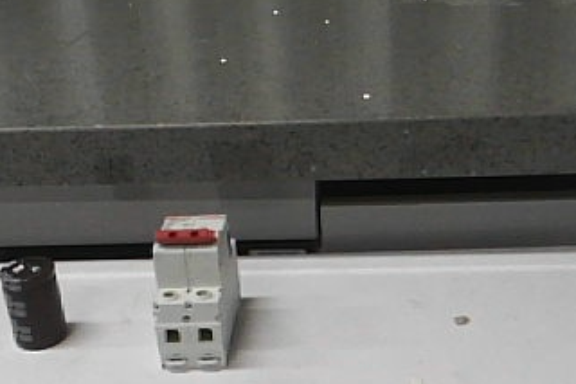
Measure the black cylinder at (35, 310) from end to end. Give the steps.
Actual span: about 5.2 cm
Endpoints: (23, 258), (45, 347)
Apparent span = sqrt((45 - 23)^2 + (347 - 258)^2) = 92 px
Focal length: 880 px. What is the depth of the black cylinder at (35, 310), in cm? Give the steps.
Distance = focal length * actual span / apparent span = 880 * 5.2 / 92 = 49.7 cm
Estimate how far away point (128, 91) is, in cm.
62.1
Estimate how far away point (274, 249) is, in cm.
60.3
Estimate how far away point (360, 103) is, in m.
0.569
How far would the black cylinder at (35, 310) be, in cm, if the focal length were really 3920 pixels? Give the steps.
Distance = focal length * actual span / apparent span = 3920 * 5.2 / 92 = 221.6 cm
